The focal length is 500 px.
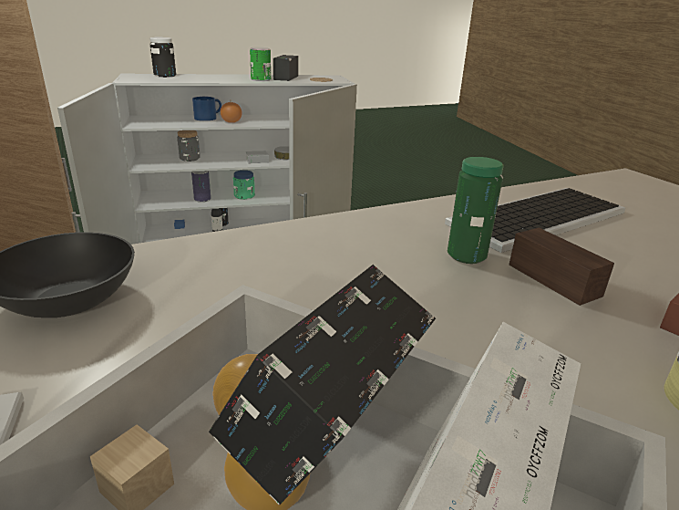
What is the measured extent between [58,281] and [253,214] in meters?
1.57

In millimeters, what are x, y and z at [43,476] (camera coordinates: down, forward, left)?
(161, 361, 215)

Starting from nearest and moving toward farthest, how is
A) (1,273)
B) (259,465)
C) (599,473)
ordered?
(259,465) → (599,473) → (1,273)

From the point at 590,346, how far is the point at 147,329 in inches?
20.65

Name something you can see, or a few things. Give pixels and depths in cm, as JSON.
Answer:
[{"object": "block", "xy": [133, 471], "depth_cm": 36.3}, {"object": "box", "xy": [318, 380], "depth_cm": 30.0}, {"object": "jar", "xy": [475, 209], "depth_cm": 72.0}]

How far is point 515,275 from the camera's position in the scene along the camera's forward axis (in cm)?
74.0

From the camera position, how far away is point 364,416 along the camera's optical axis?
0.47 metres

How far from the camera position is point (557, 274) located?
692 millimetres

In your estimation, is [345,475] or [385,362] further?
[345,475]

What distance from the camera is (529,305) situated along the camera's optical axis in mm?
667

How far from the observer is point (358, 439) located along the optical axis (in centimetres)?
44.9

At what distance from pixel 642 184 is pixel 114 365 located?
116.4 centimetres

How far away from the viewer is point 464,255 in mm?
756

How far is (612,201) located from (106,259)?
0.97 m

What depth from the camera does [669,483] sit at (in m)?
0.42

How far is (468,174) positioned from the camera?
2.334 feet

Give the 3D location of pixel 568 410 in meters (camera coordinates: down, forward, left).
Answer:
(0.090, 0.289, -0.133)
